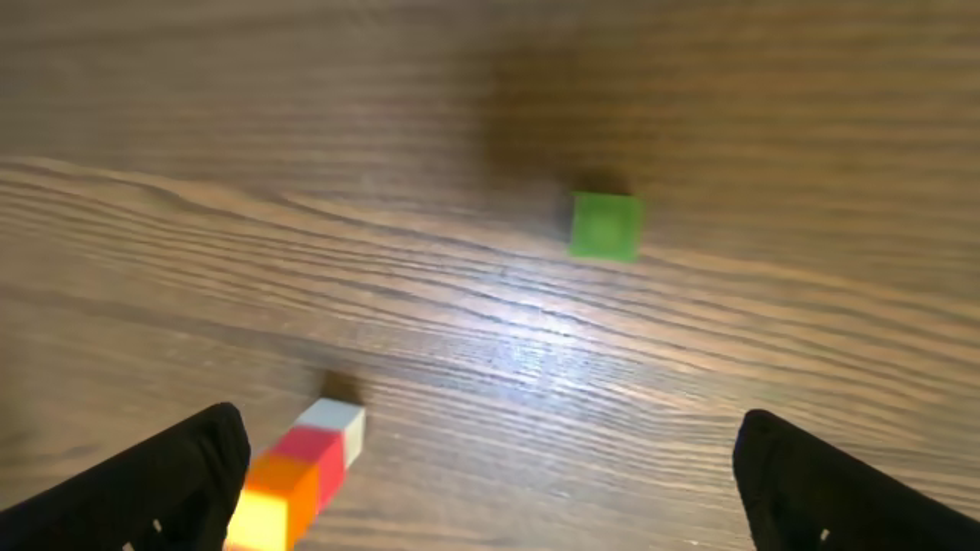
If a banner gradually covered the image from the top down, which of the green cube seen at (607,224) or the orange cube seen at (273,515) would be hidden first?
the green cube
If the image is turned a quarter turn counterclockwise, does the orange cube seen at (273,515) end up lower or higher than the green cube seen at (607,224)?
lower
After trading the spots of the orange cube seen at (273,515) and the green cube seen at (607,224), which way would the orange cube seen at (273,515) have moved in the picture, right or left?
right
